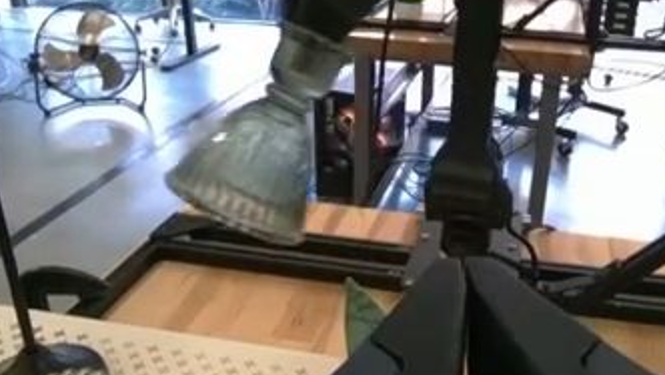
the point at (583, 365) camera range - 66 millimeters
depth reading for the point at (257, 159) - 304 millimeters
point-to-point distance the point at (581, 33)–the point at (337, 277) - 1637 millimeters
